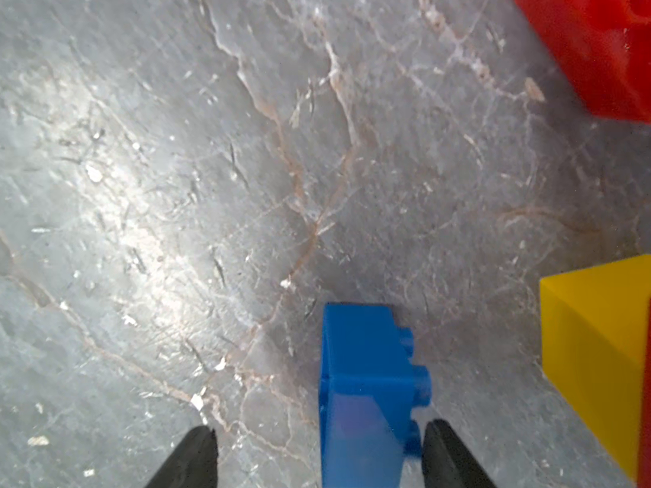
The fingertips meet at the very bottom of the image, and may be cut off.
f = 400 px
Up/down (gripper camera) from the tool axis to the yellow brick at 596,300:
up
alignment offset from the gripper's centerline to the small square blue plastic brick at 371,387 (m):
0.011 right, 0.020 up
the yellow brick at 596,300 lateral displacement from the jaws (m):
0.070 right
jaw tips to the yellow brick at 596,300 forward along the tool axis (m):
0.022
